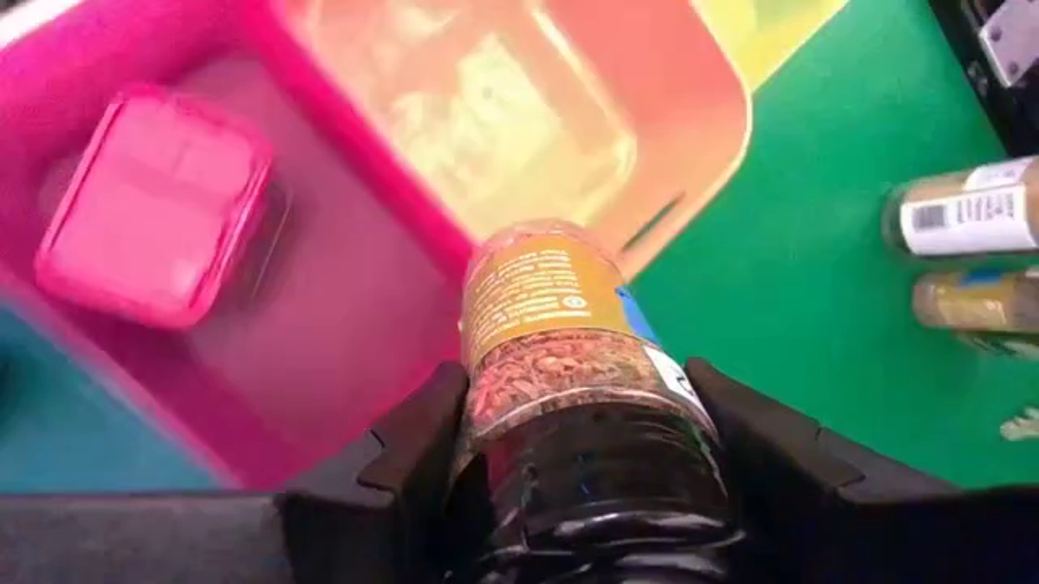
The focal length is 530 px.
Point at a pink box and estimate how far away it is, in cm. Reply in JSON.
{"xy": [155, 201], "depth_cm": 16.1}
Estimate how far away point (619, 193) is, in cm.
30.2
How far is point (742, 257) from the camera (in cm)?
33.9
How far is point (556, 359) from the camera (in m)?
0.08
